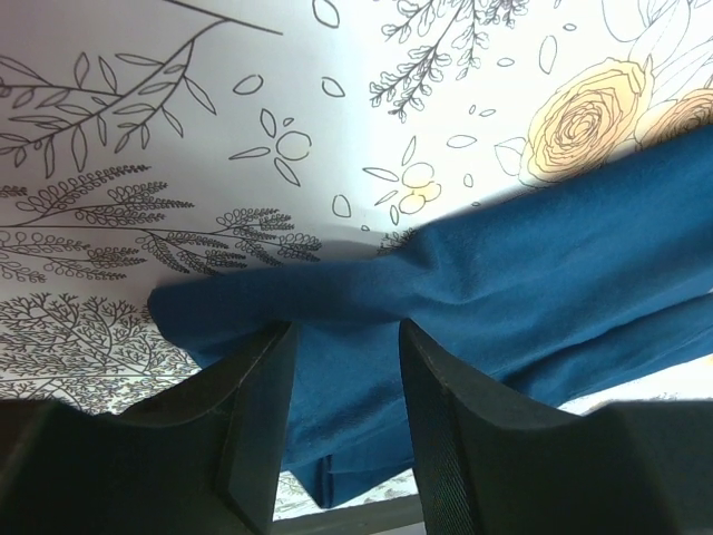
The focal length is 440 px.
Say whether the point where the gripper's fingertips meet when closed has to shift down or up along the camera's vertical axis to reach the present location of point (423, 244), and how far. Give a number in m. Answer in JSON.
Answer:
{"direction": "up", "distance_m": 0.026}

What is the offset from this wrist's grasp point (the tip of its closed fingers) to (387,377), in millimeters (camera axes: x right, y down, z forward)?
(18, 27, 35)

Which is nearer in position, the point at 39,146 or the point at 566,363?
the point at 39,146

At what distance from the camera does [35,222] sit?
3.83 inches

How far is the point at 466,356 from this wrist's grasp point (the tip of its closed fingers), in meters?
0.068

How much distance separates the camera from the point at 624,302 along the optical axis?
0.612 feet

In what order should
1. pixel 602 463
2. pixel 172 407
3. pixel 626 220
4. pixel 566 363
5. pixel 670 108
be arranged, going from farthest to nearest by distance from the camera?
pixel 566 363 → pixel 626 220 → pixel 670 108 → pixel 172 407 → pixel 602 463

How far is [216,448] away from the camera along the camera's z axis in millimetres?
64

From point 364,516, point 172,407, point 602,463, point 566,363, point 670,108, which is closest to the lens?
point 602,463

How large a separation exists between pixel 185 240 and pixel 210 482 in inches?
2.68

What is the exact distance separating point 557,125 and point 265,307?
0.099 m

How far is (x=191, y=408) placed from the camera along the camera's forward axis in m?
0.070

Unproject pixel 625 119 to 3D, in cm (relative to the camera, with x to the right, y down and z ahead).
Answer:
(8.2, -4.5, 12.8)

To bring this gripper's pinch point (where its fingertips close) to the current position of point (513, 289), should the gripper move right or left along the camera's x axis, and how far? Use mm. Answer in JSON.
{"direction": "right", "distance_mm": 64}

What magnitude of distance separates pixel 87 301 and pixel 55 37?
6.9 centimetres

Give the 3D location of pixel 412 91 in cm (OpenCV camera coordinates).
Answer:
(1.5, -4.2, 10.1)

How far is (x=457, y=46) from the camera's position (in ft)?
0.315

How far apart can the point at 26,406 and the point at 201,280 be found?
94 millimetres

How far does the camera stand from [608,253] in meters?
0.169

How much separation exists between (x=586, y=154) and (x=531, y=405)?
0.307ft

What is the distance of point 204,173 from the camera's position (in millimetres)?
101

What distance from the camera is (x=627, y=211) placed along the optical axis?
149 mm

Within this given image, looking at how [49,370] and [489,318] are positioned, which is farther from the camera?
[489,318]

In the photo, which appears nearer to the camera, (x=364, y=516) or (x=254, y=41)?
(x=254, y=41)

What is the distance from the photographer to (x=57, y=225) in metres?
0.099

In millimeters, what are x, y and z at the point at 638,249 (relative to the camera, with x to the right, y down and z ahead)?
(116, -9, 173)

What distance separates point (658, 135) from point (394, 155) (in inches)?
3.58
